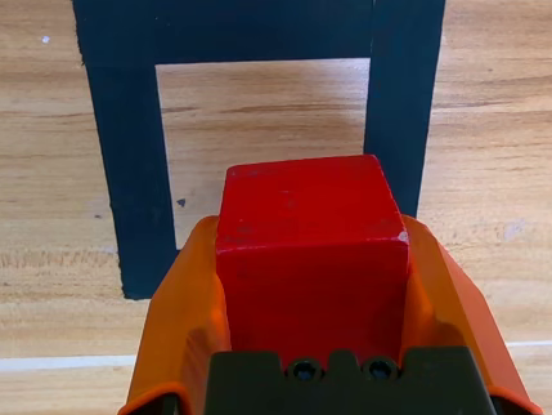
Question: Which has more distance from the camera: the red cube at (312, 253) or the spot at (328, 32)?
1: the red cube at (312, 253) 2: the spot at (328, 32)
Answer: 2

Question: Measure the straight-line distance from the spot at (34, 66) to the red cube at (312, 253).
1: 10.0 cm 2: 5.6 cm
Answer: 1

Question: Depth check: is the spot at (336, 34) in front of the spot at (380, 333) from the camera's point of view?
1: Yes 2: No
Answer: 2

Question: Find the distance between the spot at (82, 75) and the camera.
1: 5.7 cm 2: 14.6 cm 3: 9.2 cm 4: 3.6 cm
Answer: 2

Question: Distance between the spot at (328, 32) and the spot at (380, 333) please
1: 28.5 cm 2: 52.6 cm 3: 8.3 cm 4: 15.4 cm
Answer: 3

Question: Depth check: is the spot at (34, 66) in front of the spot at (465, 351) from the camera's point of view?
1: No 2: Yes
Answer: 1

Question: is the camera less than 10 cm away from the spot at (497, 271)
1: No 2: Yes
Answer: 1

